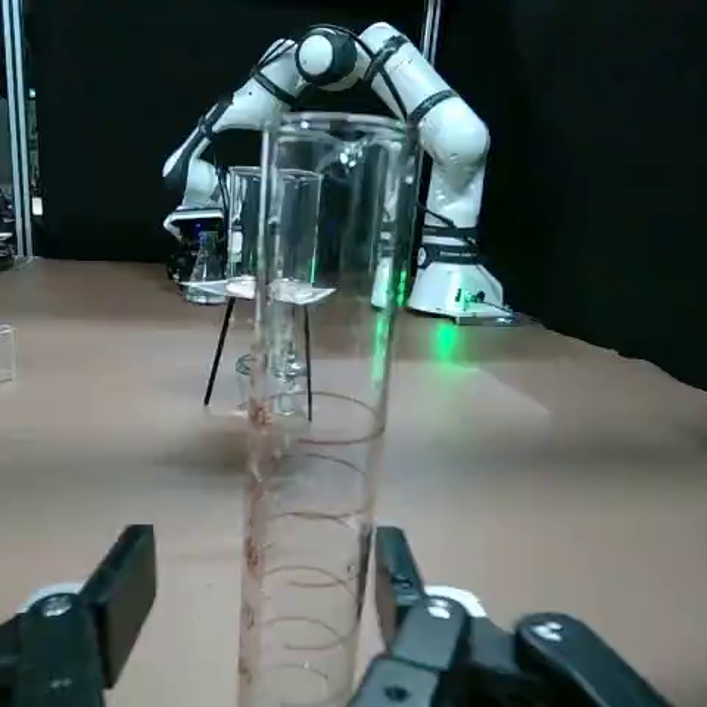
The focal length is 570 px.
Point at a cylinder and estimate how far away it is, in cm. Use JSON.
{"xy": [315, 430], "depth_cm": 12.1}
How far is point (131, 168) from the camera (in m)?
1.635
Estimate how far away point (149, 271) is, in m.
1.548
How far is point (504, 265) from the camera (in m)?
1.330
